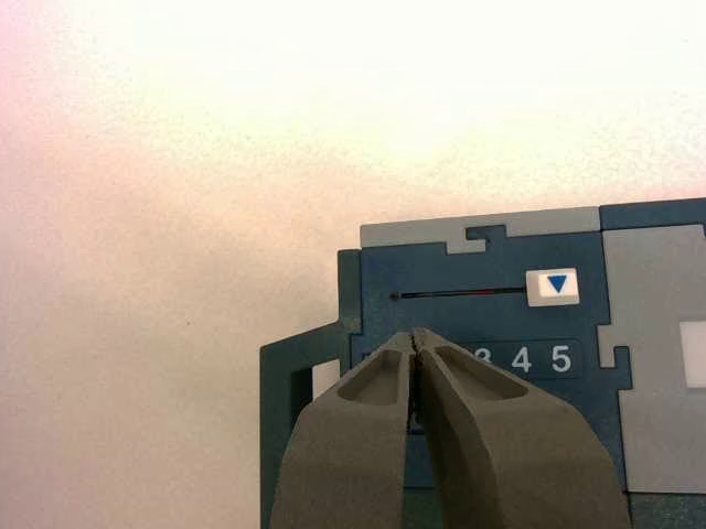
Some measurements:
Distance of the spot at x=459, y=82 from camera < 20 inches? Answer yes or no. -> Yes
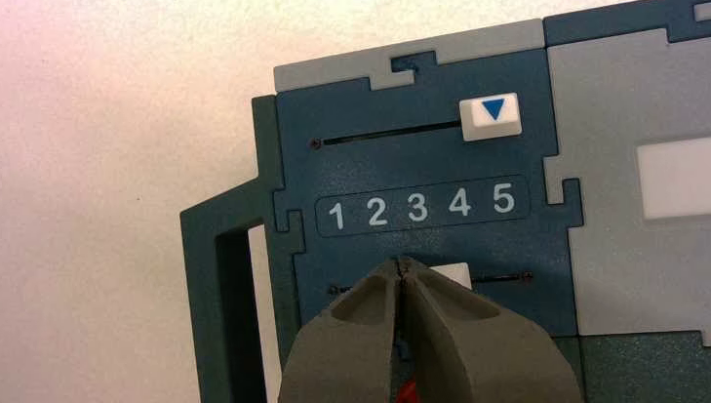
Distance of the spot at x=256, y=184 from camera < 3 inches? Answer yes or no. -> No
